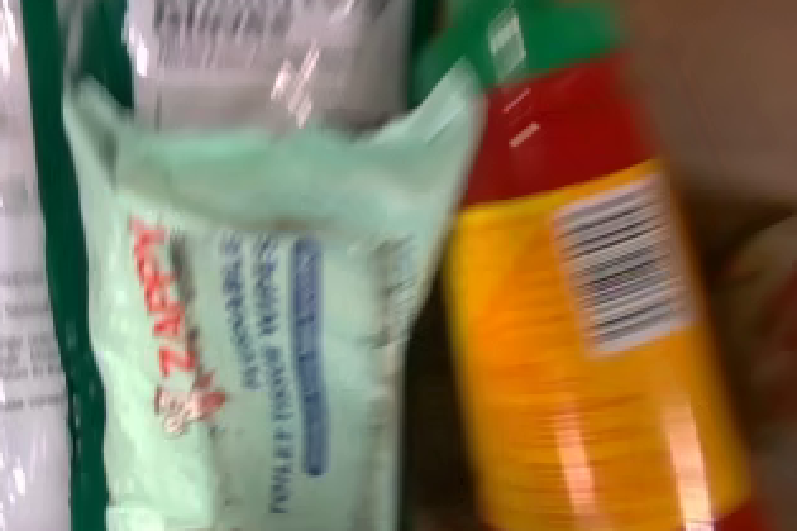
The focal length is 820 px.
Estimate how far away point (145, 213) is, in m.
0.143
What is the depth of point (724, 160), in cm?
20.7
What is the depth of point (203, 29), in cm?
16.1
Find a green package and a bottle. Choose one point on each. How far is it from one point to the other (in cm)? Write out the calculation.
Green package: pixel (264, 236), depth: about 14.1 cm
Bottle: pixel (608, 456), depth: about 16.0 cm
Gap in the image plane: about 7.7 cm
Depth gap = 16.0 - 14.1 = 1.9 cm
Distance = sqrt(gap in the image plane^2 + depth gap^2) = sqrt(7.7^2 + 1.9^2) = 7.9 cm
